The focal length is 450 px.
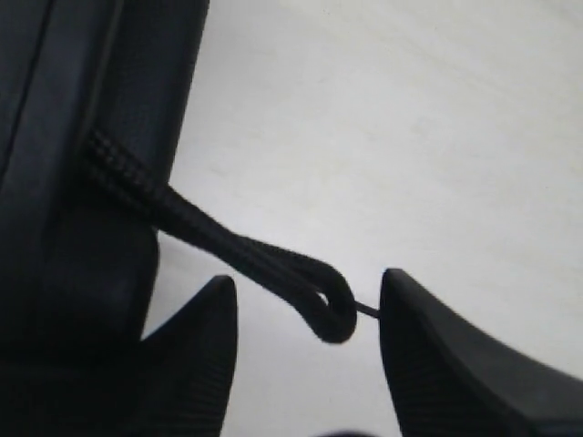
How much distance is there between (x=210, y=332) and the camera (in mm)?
90

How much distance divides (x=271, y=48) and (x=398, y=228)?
0.561 feet

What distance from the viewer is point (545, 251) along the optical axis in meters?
0.427

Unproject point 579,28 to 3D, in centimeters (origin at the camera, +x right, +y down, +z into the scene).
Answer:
(29.7, -17.7, 46.5)

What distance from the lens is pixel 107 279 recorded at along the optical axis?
0.266 feet

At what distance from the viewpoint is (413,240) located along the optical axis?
36.8 centimetres

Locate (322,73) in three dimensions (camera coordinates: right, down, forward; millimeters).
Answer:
(24, -97, 344)

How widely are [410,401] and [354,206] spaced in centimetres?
25.8

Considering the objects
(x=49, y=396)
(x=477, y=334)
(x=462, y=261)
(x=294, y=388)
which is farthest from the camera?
(x=462, y=261)

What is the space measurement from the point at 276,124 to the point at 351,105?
6.6 centimetres

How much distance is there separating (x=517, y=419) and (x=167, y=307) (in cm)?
26.3

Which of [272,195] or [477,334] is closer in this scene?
[477,334]

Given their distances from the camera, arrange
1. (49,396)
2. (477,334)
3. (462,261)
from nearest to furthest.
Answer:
(49,396)
(477,334)
(462,261)

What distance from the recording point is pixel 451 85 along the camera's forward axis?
393 mm

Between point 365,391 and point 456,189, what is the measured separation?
0.599 feet

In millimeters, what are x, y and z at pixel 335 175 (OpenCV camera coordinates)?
(35, -20, 343)

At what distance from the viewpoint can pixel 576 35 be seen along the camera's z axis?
46.2 cm

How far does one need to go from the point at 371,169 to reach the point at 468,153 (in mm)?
102

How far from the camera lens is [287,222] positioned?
32.6 cm

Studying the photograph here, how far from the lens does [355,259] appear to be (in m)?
0.346

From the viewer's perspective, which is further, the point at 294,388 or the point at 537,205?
the point at 537,205

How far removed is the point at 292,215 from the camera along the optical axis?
328 mm

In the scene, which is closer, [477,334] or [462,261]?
[477,334]
